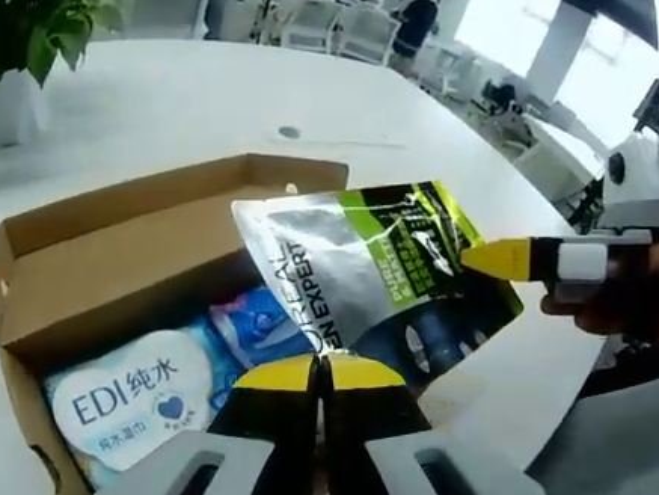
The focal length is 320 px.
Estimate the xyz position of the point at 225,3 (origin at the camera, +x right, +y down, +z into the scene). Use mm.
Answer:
(-904, -2142, 2122)

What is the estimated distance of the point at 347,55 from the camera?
2.683m

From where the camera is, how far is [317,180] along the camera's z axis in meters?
0.307

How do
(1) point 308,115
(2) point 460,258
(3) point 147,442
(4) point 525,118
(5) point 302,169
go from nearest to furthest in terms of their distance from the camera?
1. (3) point 147,442
2. (2) point 460,258
3. (5) point 302,169
4. (1) point 308,115
5. (4) point 525,118

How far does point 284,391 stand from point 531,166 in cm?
277.0

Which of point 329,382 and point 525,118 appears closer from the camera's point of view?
point 329,382

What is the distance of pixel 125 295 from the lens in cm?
16.4

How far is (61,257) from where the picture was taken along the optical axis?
217 millimetres

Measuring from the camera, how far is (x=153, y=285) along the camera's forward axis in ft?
0.582

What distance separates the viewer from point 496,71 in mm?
4174

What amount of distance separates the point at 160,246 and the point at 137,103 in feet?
1.180

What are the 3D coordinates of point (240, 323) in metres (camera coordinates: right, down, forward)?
(-0.063, 0.056, 0.220)

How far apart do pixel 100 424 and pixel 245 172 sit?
1.020ft

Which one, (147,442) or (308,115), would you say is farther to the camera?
(308,115)

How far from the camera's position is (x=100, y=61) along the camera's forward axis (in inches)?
20.70

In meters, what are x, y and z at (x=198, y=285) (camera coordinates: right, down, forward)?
(-0.090, 0.028, 0.208)

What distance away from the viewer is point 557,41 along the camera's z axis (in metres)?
3.367

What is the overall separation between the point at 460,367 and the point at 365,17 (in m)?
3.097

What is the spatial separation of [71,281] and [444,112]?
3.489ft

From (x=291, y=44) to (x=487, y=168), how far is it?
2.310 meters

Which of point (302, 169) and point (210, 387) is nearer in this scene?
point (210, 387)

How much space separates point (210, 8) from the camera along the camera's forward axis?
2.018m

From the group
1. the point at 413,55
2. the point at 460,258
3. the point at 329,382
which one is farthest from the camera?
the point at 413,55
